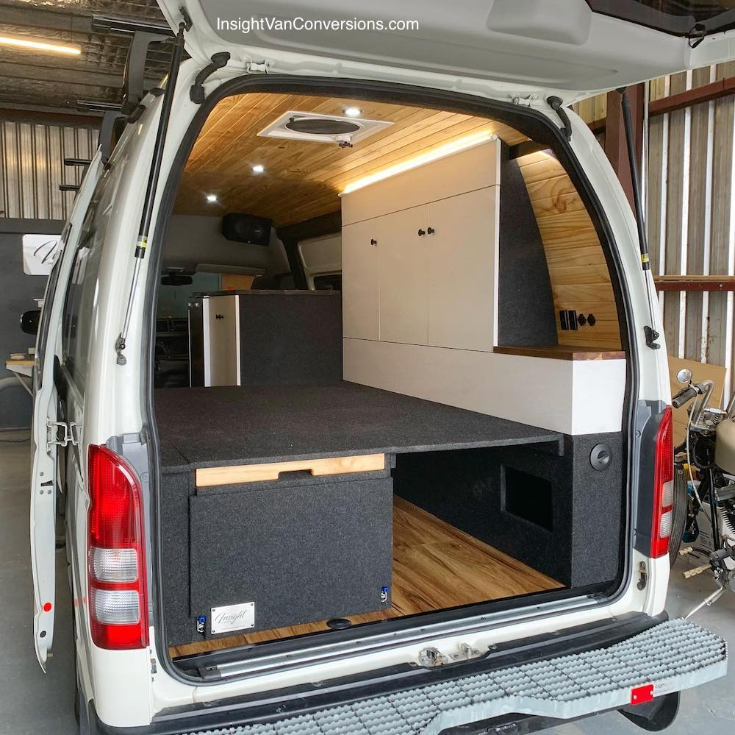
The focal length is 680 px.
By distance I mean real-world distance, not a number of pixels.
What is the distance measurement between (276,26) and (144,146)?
366 mm

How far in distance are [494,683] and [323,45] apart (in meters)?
1.45

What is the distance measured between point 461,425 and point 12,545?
2.90 metres

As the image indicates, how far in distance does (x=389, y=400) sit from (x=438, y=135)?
1201mm

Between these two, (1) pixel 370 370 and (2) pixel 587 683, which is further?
(1) pixel 370 370

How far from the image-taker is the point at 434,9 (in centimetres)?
136

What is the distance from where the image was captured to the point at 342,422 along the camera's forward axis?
2.51 meters

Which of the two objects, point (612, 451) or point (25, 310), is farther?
point (25, 310)

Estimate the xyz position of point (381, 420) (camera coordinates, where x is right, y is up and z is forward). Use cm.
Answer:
(5, -20, 254)

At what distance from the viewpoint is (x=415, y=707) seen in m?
1.40

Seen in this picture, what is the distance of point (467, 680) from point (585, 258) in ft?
5.50

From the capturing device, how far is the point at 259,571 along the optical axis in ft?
5.77

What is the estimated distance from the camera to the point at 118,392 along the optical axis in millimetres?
1345

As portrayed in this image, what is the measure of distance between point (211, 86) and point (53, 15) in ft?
19.3

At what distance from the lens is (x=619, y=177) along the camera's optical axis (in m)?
4.90

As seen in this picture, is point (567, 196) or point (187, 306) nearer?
point (567, 196)

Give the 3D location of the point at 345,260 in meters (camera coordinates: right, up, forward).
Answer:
(-0.13, 0.65, 4.16)

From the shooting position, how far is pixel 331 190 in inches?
163

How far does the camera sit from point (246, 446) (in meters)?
1.97

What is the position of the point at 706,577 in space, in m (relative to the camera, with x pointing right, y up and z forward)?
(1.72, -1.06, 3.44)

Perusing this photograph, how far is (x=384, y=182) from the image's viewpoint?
143 inches

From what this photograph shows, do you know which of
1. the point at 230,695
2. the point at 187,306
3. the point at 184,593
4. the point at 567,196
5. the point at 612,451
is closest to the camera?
the point at 230,695

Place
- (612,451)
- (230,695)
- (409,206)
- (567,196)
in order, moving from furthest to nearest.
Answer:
(409,206) → (567,196) → (612,451) → (230,695)
